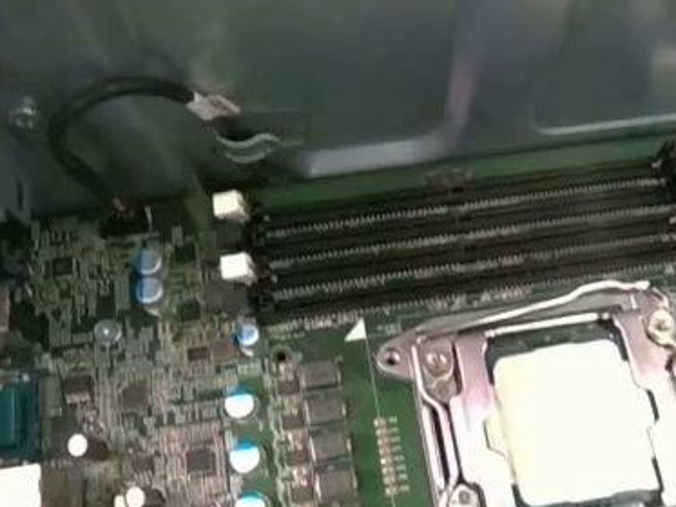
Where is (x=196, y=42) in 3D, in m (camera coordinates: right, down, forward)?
(-0.033, -0.050, 0.178)

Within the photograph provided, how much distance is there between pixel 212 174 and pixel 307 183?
0.030 m

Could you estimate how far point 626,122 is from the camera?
232 millimetres

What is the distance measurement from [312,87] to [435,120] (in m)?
0.043

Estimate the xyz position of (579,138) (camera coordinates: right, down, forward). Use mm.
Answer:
(81, -39, 235)

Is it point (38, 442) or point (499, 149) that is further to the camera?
point (499, 149)

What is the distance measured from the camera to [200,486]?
0.202 m

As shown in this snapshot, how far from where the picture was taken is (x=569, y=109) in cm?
22.2

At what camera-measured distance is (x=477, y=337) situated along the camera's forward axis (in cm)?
20.8

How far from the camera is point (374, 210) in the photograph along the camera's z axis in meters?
0.228

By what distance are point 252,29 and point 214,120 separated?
1.41 inches

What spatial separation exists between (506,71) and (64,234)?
143 mm

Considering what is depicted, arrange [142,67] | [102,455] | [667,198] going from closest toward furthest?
[142,67], [102,455], [667,198]

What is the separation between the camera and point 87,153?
0.672 ft

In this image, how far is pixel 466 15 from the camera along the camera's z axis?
0.178 m

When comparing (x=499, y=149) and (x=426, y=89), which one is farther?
(x=499, y=149)

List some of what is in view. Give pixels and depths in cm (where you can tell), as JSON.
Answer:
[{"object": "silver cpu cover", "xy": [444, 388], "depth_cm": 20.5}, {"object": "thin wire lever", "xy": [562, 301]}]

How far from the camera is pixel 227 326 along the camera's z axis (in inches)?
8.60
